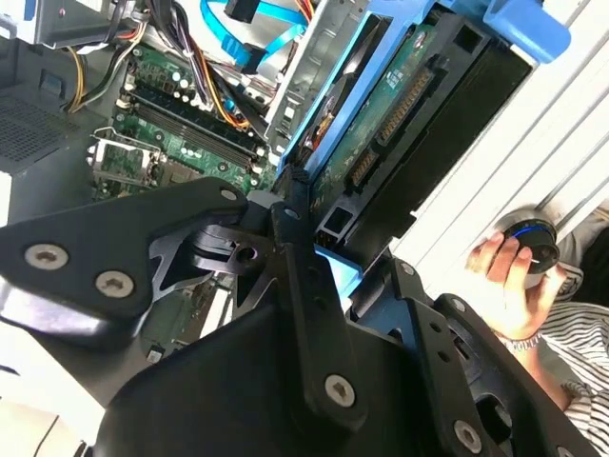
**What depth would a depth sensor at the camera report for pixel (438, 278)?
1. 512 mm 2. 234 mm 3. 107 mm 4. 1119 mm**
1

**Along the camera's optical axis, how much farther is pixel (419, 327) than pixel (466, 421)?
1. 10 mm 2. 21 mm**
2

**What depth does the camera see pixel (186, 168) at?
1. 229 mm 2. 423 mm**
2

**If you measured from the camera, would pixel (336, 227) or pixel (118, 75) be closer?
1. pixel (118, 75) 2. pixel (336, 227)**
2

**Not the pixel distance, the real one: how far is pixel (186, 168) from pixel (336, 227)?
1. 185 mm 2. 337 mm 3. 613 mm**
2

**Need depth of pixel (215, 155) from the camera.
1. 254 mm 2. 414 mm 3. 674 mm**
2

